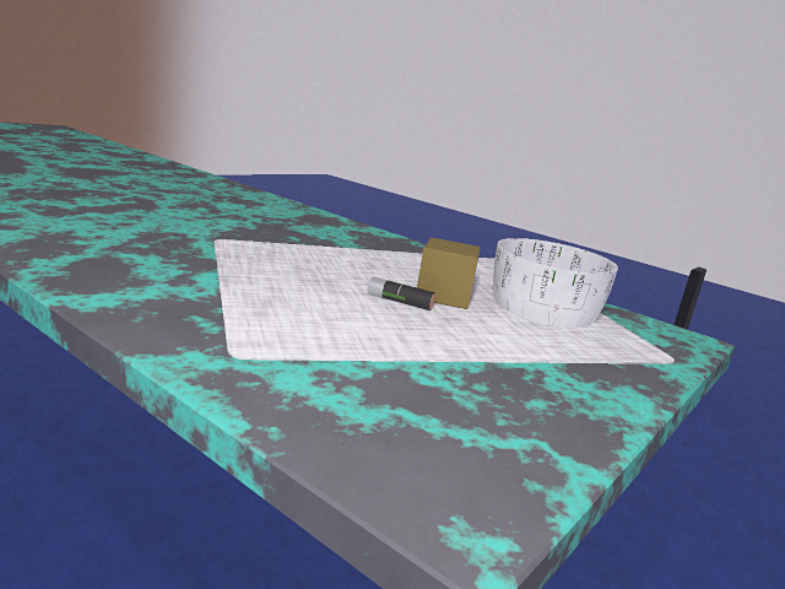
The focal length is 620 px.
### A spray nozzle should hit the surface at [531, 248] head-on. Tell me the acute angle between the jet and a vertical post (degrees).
approx. 88 deg

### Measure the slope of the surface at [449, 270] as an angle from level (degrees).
approx. 90 deg

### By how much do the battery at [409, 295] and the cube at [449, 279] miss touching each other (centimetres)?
approx. 1.0 centimetres

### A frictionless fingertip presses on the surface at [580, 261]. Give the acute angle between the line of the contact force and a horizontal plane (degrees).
approx. 2 deg

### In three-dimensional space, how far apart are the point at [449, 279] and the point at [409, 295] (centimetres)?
approx. 4.6 centimetres

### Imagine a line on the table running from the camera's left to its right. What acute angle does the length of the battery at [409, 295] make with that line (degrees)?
approx. 21 deg

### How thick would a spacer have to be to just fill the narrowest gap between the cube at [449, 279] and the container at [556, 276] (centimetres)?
approx. 1.7 centimetres

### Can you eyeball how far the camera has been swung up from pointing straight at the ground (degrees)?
approx. 72 deg

